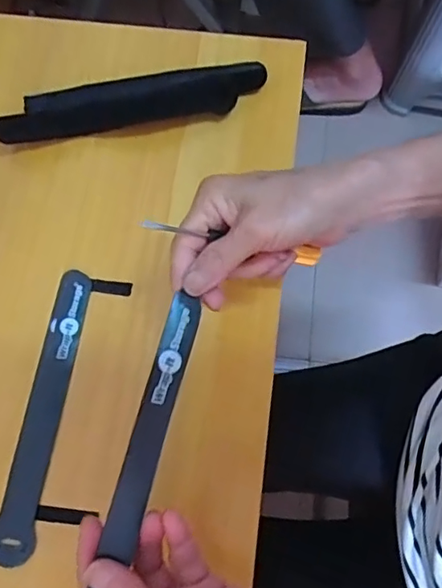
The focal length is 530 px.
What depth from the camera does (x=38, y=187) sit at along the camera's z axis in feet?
1.440

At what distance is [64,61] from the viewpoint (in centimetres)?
44.8

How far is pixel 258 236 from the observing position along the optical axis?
0.290 meters

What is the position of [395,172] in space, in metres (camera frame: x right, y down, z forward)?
(0.103, -0.072, 0.306)

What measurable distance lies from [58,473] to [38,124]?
270 millimetres

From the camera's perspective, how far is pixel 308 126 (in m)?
1.028

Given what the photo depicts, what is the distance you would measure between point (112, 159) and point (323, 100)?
2.204 feet

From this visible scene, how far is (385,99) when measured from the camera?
0.998 meters

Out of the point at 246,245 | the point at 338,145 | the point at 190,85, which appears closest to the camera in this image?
the point at 246,245

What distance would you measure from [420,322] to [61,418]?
0.696 meters

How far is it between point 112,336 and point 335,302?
22.92 inches

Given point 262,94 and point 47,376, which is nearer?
point 47,376

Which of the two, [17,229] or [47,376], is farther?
[17,229]

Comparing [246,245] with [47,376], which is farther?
[47,376]

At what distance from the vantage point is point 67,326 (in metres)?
0.392

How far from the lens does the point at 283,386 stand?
50.6cm

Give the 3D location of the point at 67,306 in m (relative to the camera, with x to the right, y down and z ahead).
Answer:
(-0.115, 0.010, 0.396)

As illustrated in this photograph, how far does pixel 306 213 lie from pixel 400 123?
845 mm

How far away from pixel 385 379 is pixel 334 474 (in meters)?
0.101

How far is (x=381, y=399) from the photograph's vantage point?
1.622ft

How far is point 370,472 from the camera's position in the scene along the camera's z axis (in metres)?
0.474

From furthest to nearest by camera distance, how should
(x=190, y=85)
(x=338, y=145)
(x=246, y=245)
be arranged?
(x=338, y=145)
(x=190, y=85)
(x=246, y=245)

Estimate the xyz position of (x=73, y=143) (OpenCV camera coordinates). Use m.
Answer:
(-0.123, -0.127, 0.441)
